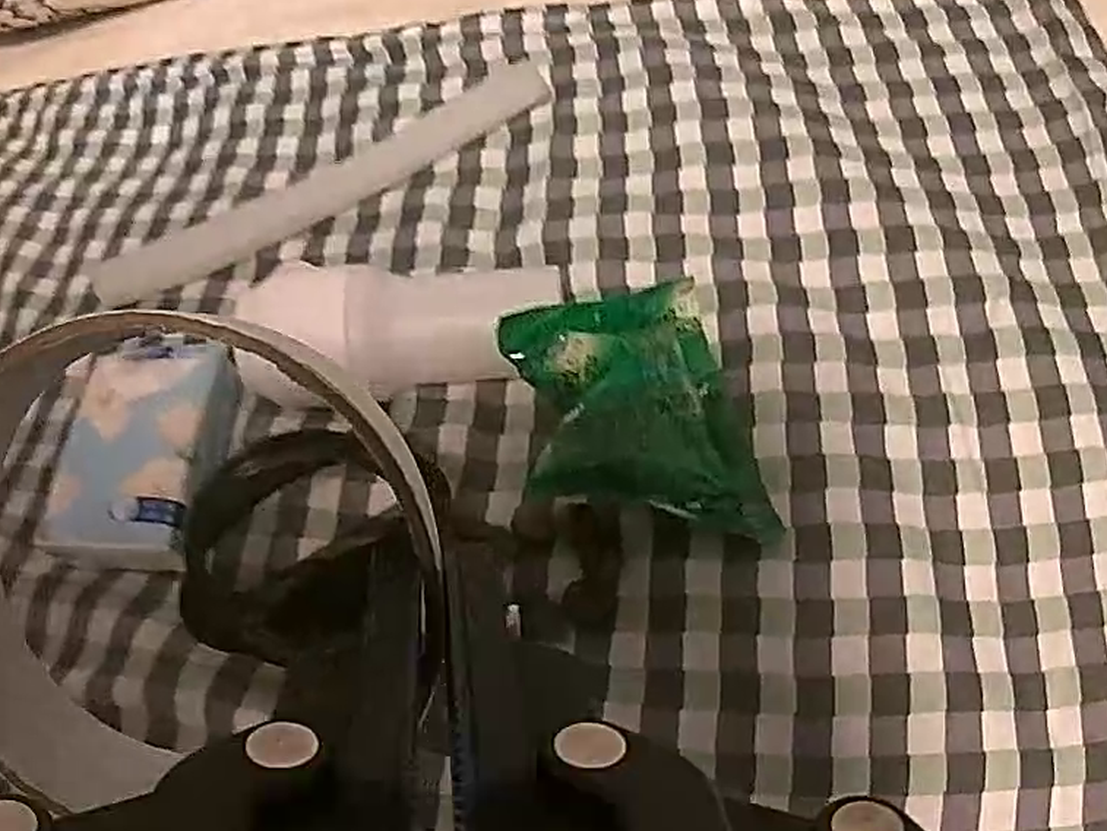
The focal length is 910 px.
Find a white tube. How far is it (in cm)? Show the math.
Pixel: (269, 220)
Edge pixels: (97, 298), (545, 79)
Apparent size = √((545 − 97)² + (298 − 79)²) = 499 px
Real size ≈ 19.6 cm
Depth = focal length × real size ÷ apparent size = 910 × 19.6 ÷ 499 = 35.7 cm
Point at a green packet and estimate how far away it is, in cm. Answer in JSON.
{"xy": [651, 425], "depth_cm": 22.3}
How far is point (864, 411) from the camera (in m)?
0.230
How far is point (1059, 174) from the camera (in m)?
0.252
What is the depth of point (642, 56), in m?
0.334
